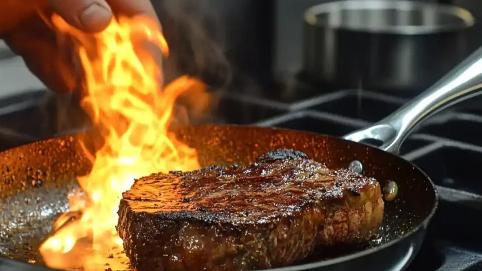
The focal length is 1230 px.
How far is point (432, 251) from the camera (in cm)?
81.9
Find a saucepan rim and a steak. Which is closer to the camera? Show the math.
Saucepan rim: pixel (390, 4), depth ≈ 125.4 cm
Steak: pixel (245, 215), depth ≈ 71.8 cm
Comparison: 71.8 < 125.4
Closer to the camera: steak
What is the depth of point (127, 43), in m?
0.988
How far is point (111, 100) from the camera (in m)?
0.956
